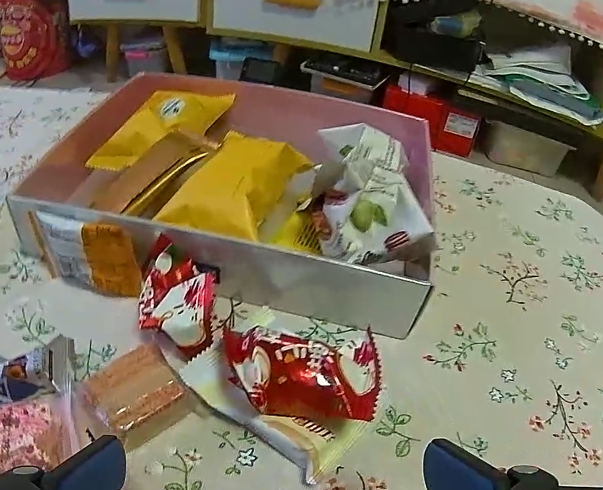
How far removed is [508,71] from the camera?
908 millimetres

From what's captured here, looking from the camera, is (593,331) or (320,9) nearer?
(593,331)

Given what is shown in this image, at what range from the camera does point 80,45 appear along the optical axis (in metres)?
1.115

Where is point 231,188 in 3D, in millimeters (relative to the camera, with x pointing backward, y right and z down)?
(-272, -40, -33)

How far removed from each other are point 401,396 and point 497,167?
3.180 feet

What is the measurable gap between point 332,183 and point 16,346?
19.1 cm

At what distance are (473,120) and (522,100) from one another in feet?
0.423

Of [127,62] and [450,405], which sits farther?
[127,62]

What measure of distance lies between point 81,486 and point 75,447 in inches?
3.72

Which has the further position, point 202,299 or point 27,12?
point 27,12

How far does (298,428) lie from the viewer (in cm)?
19.3

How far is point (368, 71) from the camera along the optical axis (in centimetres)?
102.3

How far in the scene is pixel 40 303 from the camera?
0.815ft

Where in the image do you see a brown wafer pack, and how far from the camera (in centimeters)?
[143, 177], 28.3 centimeters

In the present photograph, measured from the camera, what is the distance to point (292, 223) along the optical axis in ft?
0.913

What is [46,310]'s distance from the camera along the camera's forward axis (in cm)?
24.5

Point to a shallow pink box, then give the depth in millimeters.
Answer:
(278, 100), 380 millimeters

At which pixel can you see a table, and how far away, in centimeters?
(566, 286), 31.5 centimeters

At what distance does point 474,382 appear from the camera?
9.51 inches

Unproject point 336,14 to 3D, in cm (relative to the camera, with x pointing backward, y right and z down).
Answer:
(-92.5, 7.7, -49.2)
